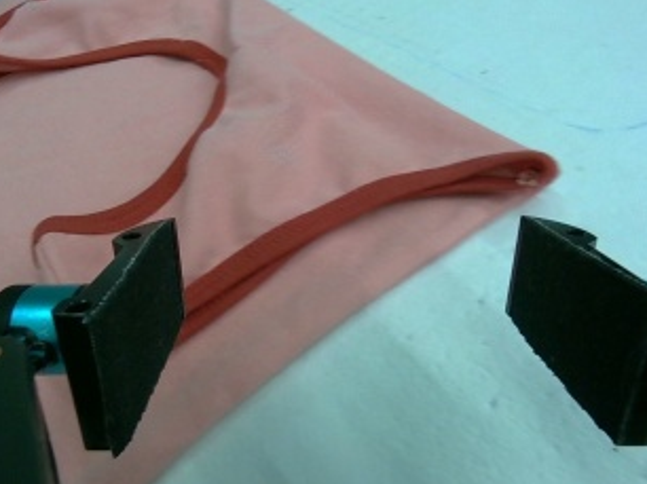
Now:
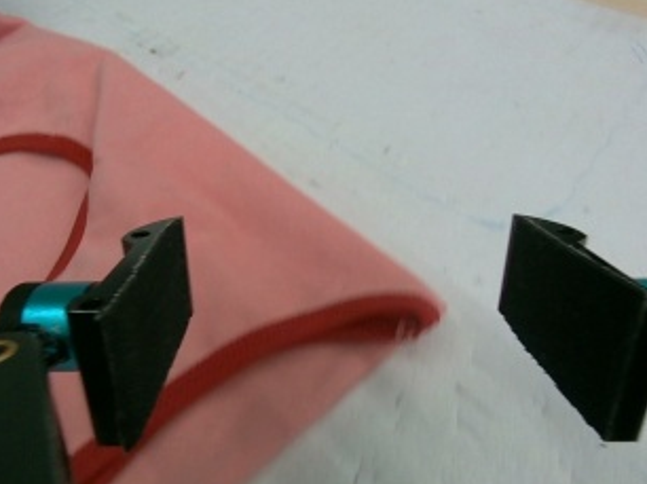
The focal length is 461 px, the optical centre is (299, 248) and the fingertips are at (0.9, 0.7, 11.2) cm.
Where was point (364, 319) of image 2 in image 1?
[490, 169]
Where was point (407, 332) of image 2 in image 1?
[529, 182]
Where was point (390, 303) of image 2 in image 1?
[512, 158]
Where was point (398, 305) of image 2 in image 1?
[521, 159]
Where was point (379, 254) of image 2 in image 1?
[494, 134]
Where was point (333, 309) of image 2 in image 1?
[457, 167]
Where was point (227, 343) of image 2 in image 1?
[356, 189]
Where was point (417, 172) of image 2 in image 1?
[515, 88]
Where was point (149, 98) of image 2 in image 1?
[268, 18]
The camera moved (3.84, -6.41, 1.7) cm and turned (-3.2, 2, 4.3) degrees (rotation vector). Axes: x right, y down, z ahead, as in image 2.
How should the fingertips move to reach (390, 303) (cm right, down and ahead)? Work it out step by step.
Match in image 1: (512, 158)
Lens distortion: small
Without the rotation = (512, 158) rotated by (3.2, -2, -4.3) degrees = (487, 117)
Disparity in y = 117 - 303 = -186 px
Pixels from centre = 117 - 248 = -131 px
Depth = (focal length * move down - pixels from centre * move ahead) / disparity = (461 * (-6.41) - (-131) * 1.7) / (-186) = (-2955.01 - (-222.7)) / (-186) = -2732.31 / (-186) = 14.7 cm
Right of the camera = (x - centre x) * depth / focal length = (390 - 299) * 14.7 / 461 = 2.9 cm
Down from the camera = (y - centre y) * depth / focal length = (303 - 248) * 14.7 / 461 = 1.8 cm
From the fingertips = (right, down, depth) - fingertips = (2.9, 1.8, 14.7) - (0.9, 0.7, 11.2) = (2.0, 1.1, 3.5) cm
If I closed now, would that point be between the fingertips? no
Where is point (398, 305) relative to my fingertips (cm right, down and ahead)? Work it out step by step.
Match in image 1: (521, 159)
Lens distortion: small
Without the rotation = (521, 159) rotated by (3.2, -2, -4.3) degrees = (496, 118)
Disparity in y = 118 - 305 = -187 px
Pixels from centre = 118 - 248 = -130 px
Depth = (focal length * move down - pixels from centre * move ahead) / disparity = (461 * (-6.41) - (-130) * 1.7) / (-187) = (-2955.01 - (-221)) / (-187) = -2734.01 / (-187) = 14.6 cm
Right of the camera = (x - centre x) * depth / focal length = (398 - 299) * 14.6 / 461 = 3.1 cm
Down from the camera = (y - centre y) * depth / focal length = (305 - 248) * 14.6 / 461 = 1.8 cm
From the fingertips = (right, down, depth) - fingertips = (3.1, 1.8, 14.6) - (0.9, 0.7, 11.2) = (2.2, 1.1, 3.4) cm
If I closed now, would that point be between the fingertips? no
